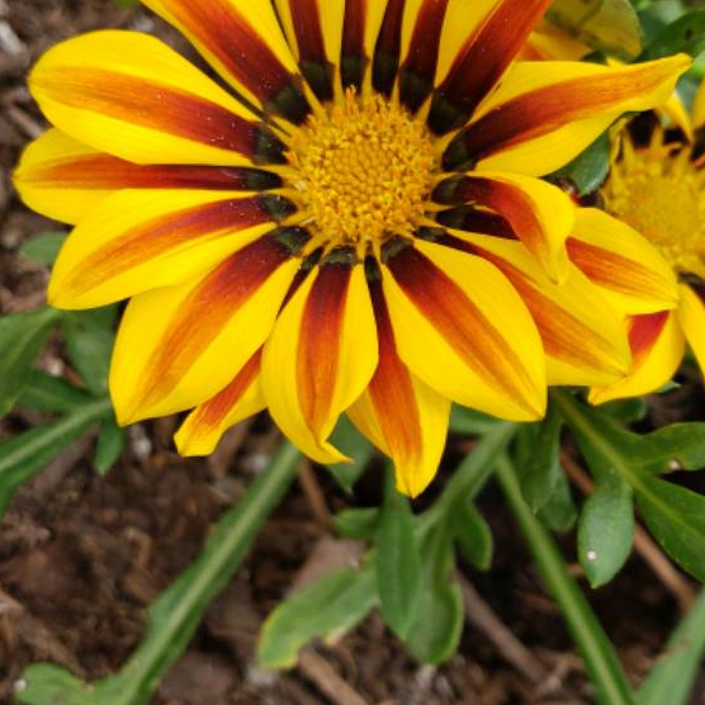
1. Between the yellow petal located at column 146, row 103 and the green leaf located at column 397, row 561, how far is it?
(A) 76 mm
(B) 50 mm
A
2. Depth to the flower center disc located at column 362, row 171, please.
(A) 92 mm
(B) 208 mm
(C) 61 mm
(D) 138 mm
B
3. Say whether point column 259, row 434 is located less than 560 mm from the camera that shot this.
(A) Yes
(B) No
A
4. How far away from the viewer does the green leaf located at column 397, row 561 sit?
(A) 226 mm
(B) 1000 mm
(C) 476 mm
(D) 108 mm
A
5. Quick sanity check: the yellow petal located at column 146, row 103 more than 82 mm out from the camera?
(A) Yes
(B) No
A
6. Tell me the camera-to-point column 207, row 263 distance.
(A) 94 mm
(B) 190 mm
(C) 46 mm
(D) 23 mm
B
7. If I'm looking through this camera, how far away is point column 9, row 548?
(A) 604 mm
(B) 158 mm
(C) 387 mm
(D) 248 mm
D
